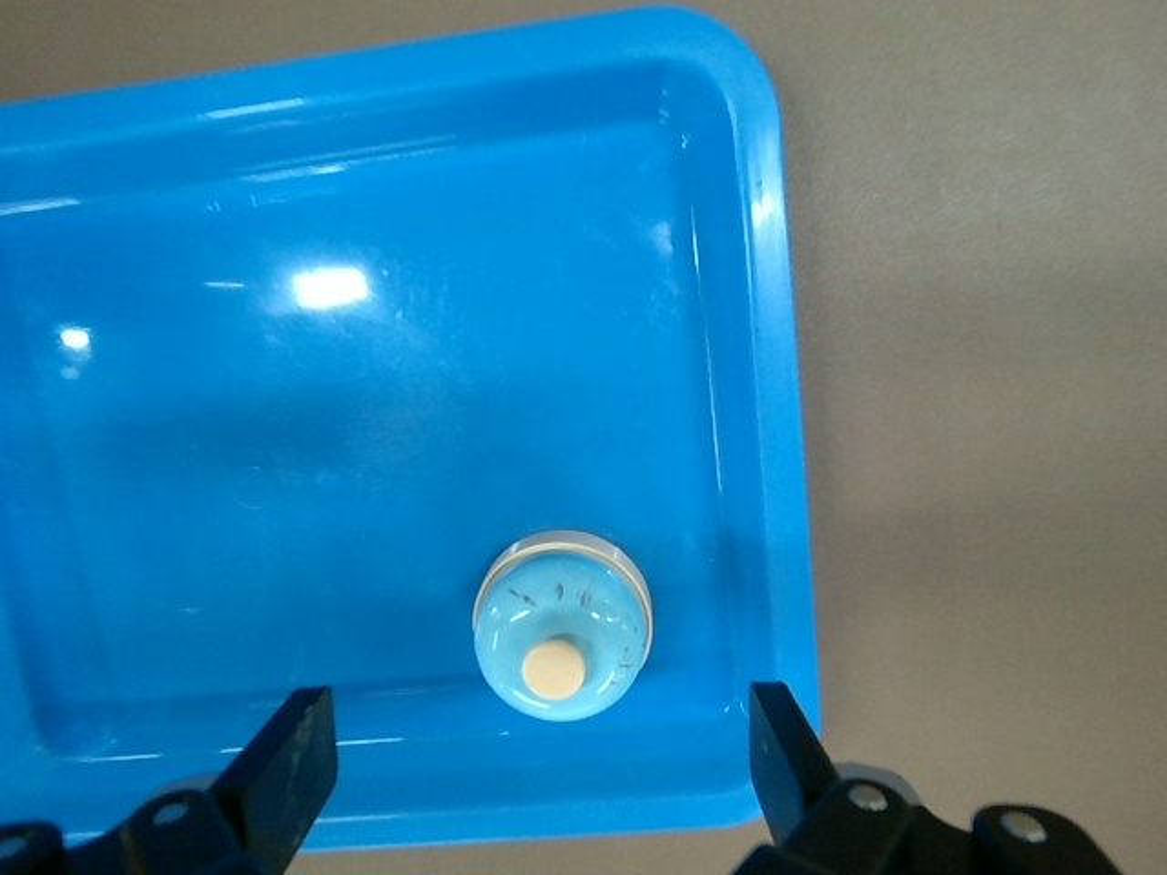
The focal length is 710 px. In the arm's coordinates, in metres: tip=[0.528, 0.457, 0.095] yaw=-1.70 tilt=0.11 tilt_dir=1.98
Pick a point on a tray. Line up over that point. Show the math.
Tray: pixel (358, 319)
Spot straight below the gripper: (570, 590)
Error right in the image ≈ -0.078 m
Error up in the image ≈ 0.088 m
Image right, in the arm's axes = (cos(yaw), sin(yaw)) = (cos(-1.70), sin(-1.70)) = (-0.129, -0.992)
Image up, in the arm's axes = (-sin(yaw), cos(yaw)) = (0.992, -0.129)
Move = error right × image right + error up × image up = -0.078 × (-0.129, -0.992) + 0.088 × (0.992, -0.129) = (0.097, 0.066) m
Goal = tip + move = (0.528, 0.457) + (0.097, 0.066) = (0.625, 0.523) m
Length of the move = √(0.097² + 0.066²) = 0.117 m
Already lined up (within 0.02 m)? 0.117 ≥ 0.02, so no
